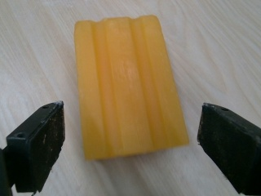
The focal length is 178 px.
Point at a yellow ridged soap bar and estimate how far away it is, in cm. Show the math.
Location: (126, 82)
Edge pixels: (123, 17), (137, 153)
Apparent size = sqrt((137 - 123)**2 + (153 - 17)**2) = 137 px
Physical size ~ 10.6 cm
Distance = focal length * physical size / apparent size = 178 * 10.6 / 137 = 13.8 cm
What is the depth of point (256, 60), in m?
0.166
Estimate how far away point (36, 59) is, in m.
0.163
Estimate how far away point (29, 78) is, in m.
0.158
